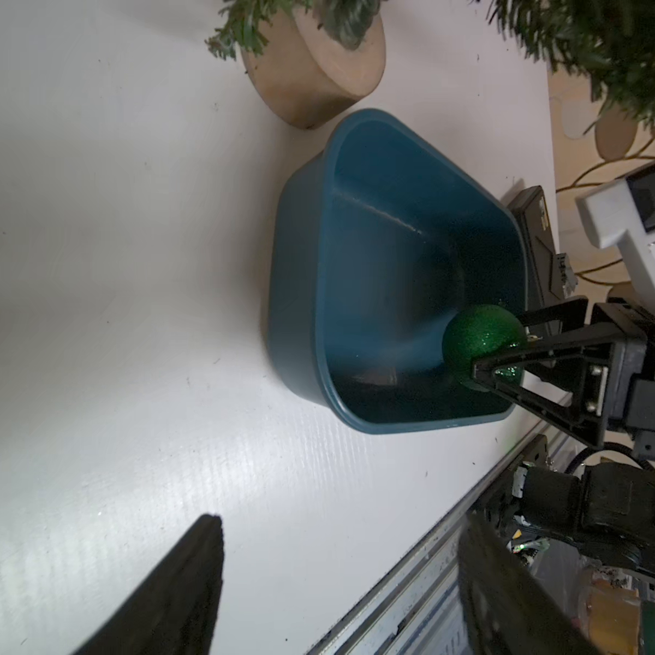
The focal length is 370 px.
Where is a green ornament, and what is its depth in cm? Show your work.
Position in the image: (479, 334)
Edges: (453, 377), (506, 309)
Size in the image = √((506 - 453)² + (377 - 309)²) = 86 px
Real size ≈ 6.1 cm
Distance = focal length · real size / size in the image = 370 · 6.1 / 86 = 26.2 cm
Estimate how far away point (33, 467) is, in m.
0.15
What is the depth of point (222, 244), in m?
0.20
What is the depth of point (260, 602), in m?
0.21
